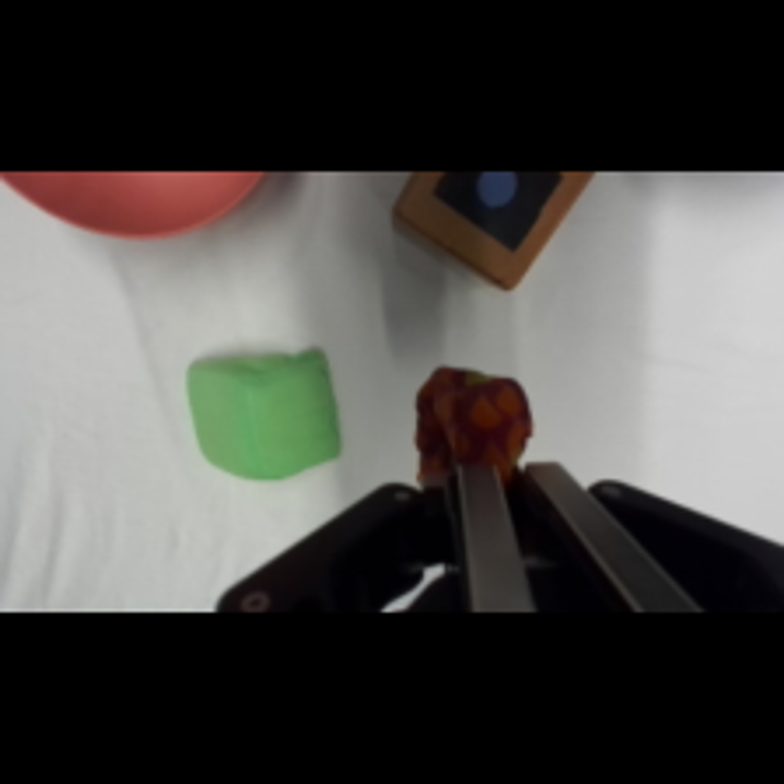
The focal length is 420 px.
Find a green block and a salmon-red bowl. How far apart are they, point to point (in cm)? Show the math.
Green block: at (271, 418), depth ≈ 28.0 cm
Salmon-red bowl: at (131, 204), depth ≈ 24.8 cm
Gap in the image plane ≈ 14.6 cm
Depth gap = 28.0 − 24.8 = 3.2 cm
Distance = √(gap in the image plane² + depth gap²) = √(14.6² + 3.2²) = 14.9 cm
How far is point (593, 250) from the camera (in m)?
0.289
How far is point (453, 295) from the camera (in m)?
0.296
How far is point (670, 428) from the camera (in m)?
0.331
